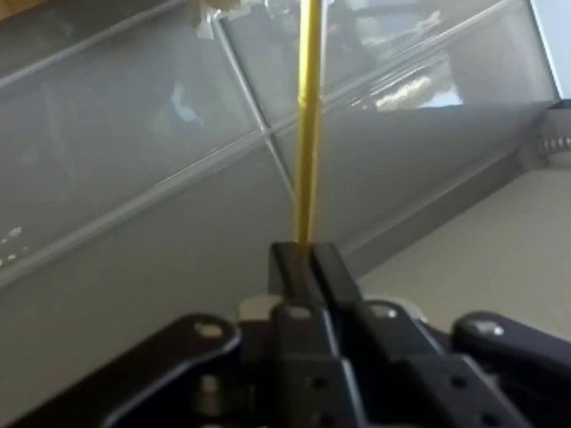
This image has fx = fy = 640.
Distance, the surface at (52,239) to the surface at (407,330)? Report lengths in inches. Roughly is fine.
Roughly 12 in.
Distance, the surface at (134,38) to the surface at (543,120)? Report lengths in inches. Roughly is fine.
Roughly 13 in.
Distance, the surface at (557,358) to the surface at (189,38)? Report lengths in inches. Roughly is fine.
Roughly 13 in.
Can you tell how far the surface at (557,358) is from the camera? Report lengths in inches. Roughly is fine.
Roughly 5 in.
Please compare the surface at (407,330) and the surface at (189,38) and say which is nearer to the camera.
The surface at (407,330).
In this picture, how far from the camera is the surface at (543,120)? Report lengths in inches. Roughly is fine.
Roughly 21 in.
